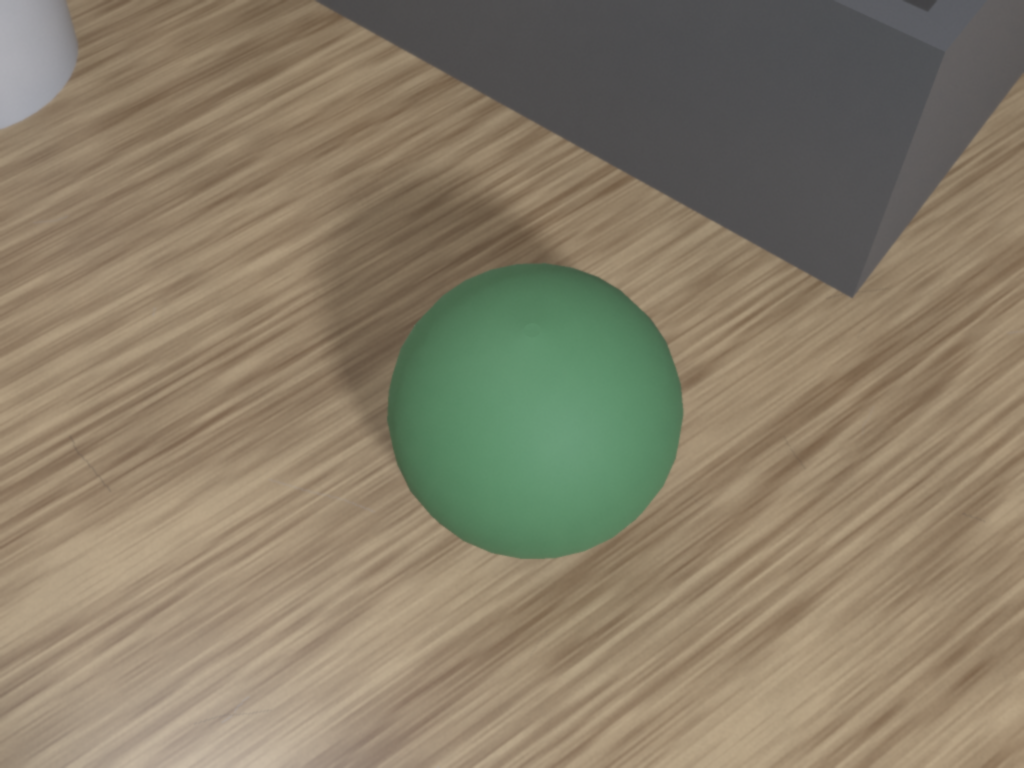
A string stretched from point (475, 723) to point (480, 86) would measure 16.5 centimetres.
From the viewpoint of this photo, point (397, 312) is 27.5 centimetres away.
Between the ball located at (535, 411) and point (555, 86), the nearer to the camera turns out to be the ball located at (535, 411).
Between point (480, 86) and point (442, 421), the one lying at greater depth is point (480, 86).
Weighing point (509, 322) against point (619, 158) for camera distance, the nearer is point (509, 322).
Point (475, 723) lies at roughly 22.6 centimetres from the camera.
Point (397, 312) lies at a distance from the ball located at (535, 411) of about 8.4 centimetres.
